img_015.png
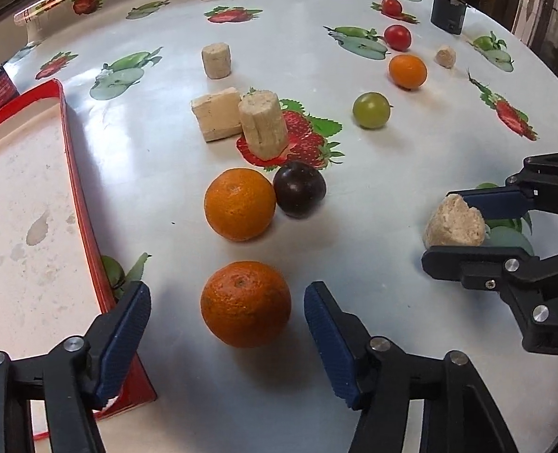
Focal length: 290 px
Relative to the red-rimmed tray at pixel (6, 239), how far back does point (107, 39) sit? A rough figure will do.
approximately 16cm
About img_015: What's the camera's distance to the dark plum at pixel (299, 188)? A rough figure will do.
approximately 14cm
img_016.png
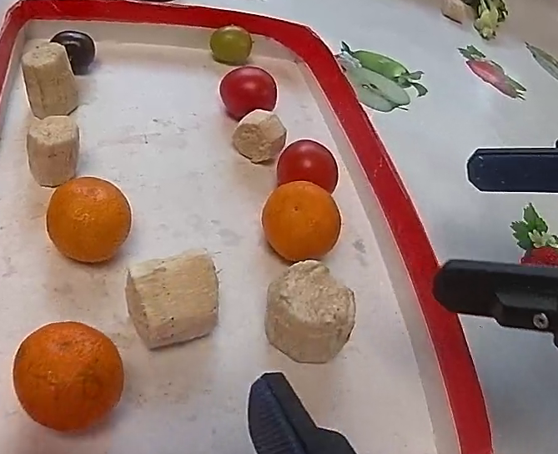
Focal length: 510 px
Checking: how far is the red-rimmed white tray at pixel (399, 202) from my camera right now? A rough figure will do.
approximately 26cm
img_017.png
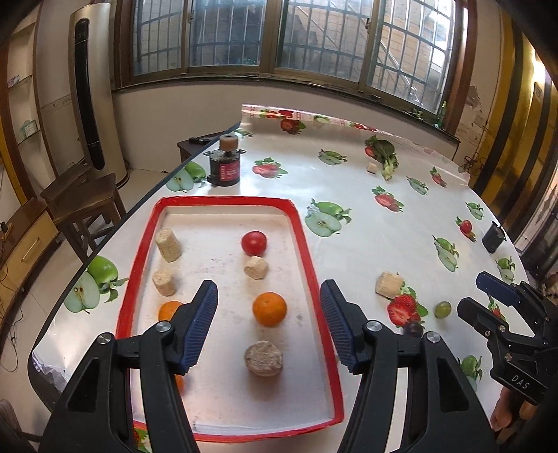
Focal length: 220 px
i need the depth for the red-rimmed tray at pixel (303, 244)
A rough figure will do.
approximately 27cm
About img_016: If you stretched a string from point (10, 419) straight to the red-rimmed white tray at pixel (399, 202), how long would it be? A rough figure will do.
approximately 20cm
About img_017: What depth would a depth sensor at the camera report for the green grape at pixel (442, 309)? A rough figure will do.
approximately 21cm
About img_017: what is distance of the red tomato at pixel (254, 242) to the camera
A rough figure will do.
approximately 26cm
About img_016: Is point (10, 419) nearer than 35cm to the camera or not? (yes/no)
yes
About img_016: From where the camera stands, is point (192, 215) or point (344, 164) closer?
point (192, 215)
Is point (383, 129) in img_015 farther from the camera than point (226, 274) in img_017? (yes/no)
no
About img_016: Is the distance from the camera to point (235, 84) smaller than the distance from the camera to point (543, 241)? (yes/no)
yes
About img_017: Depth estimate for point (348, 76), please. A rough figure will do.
approximately 113cm
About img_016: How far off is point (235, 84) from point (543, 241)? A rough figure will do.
approximately 23cm
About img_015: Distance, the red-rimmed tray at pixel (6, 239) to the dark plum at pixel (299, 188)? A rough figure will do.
approximately 20cm
